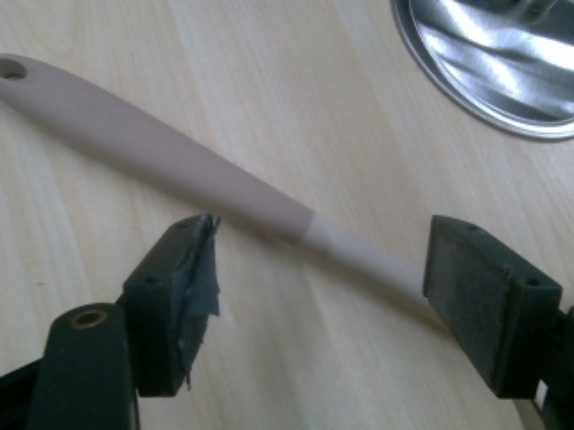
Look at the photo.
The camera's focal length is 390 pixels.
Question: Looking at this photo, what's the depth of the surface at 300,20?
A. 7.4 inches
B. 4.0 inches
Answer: A

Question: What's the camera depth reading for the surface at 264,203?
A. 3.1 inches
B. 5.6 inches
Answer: B

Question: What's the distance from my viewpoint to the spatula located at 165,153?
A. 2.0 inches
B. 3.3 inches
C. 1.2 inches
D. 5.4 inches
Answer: D

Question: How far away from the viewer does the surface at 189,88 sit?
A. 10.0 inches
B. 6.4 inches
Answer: B

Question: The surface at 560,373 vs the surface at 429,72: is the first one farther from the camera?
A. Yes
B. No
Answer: B

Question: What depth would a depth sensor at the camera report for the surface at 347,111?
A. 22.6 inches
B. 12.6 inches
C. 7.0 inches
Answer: C

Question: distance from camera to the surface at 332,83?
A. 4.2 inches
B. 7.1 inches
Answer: B

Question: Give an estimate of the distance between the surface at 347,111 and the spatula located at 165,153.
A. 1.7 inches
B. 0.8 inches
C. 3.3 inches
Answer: C

